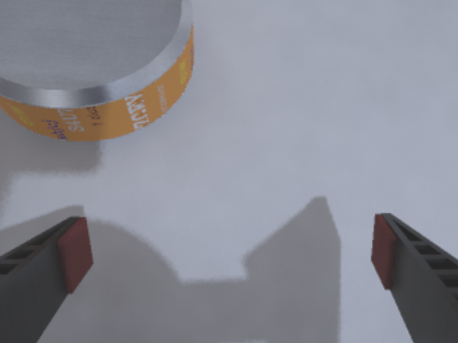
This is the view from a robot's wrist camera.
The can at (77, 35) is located 8.9 cm from the end effector's fingertips.
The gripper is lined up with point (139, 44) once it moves 3.3 cm to the left and 6.0 cm up.
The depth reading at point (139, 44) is 13.6 cm.
